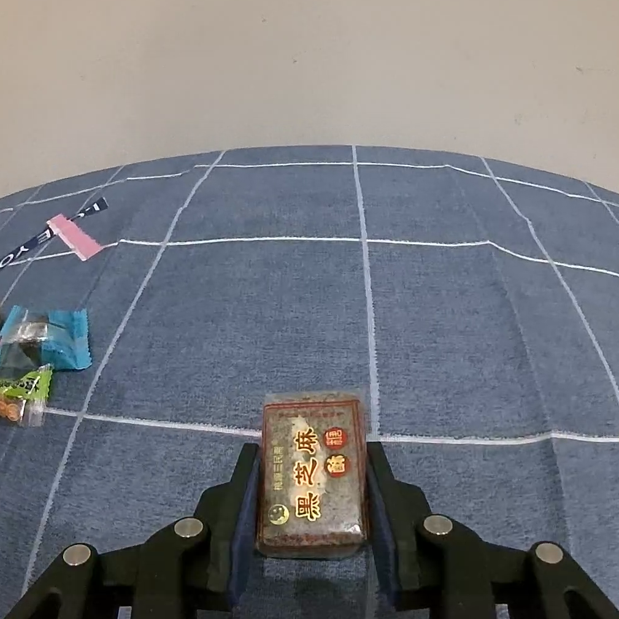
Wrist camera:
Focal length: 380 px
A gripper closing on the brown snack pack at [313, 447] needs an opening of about 0.029m.
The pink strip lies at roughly 0.231m from the camera.
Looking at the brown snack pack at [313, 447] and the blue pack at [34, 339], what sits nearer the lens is the brown snack pack.
